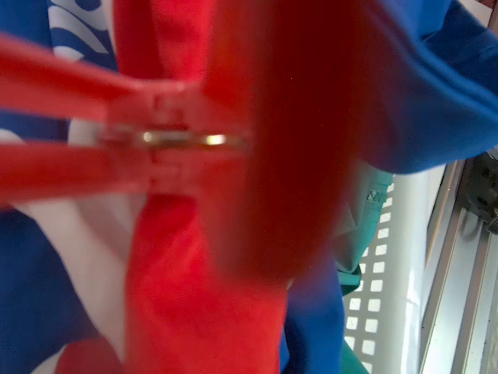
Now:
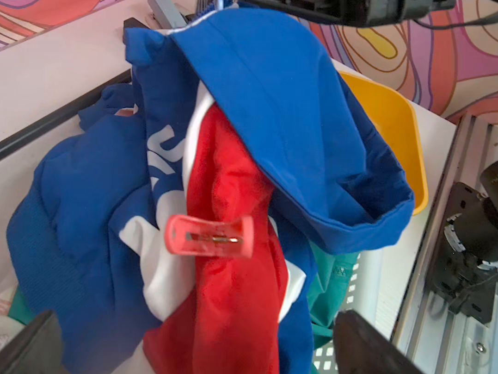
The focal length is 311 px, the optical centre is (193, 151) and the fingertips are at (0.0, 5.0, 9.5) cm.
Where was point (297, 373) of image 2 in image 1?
[322, 364]
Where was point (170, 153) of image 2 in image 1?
[95, 15]
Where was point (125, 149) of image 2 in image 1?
[7, 6]
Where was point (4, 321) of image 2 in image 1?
out of view
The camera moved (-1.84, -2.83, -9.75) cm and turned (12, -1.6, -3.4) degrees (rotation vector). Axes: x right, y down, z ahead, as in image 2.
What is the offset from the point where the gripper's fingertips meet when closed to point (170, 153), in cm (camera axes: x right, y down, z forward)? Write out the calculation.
Match in image 1: (95, 15)
Lens distortion: small
Corrected for the turn = (95, 15) rotated by (-12, 1.6, 3.4) degrees = (116, 83)
Shift in y = 83 − 153 = -70 px
Pixels from centre = 83 − 151 = -68 px
Depth = (focal length × move down − pixels from centre × move ahead) ÷ shift = (311 × (-2.83) − (-68) × (-9.75)) ÷ (-70) = (-880.13 − 663) ÷ (-70) = -1543.13 ÷ (-70) = 22.0 cm
Right of the camera = (x − centre x) × depth ÷ focal length = (170 − 193) × 22.0 ÷ 311 = -1.6 cm
Down from the camera = (y − centre y) × depth ÷ focal length = (153 − 151) × 22.0 ÷ 311 = 0.1 cm
From the fingertips = (right, down, depth) − fingertips = (-1.6, 0.1, 22.0) − (0.0, 5.0, 9.5) = (-1.6, -4.9, 12.5) cm
Between the fingers? no
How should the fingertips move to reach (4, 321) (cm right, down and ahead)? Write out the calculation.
Match in image 1: out of view, so can't triangulate
Estimated depth ≈ 20.7 cm
Right of the camera ≈ -12.6 cm
Down from the camera ≈ 10.7 cm
From the fingertips = (right, down, depth) − fingertips = (-12.6, 10.7, 20.7) − (0.0, 5.0, 9.5) = (-12.6, 5.7, 11.2) cm
Between the fingers? no
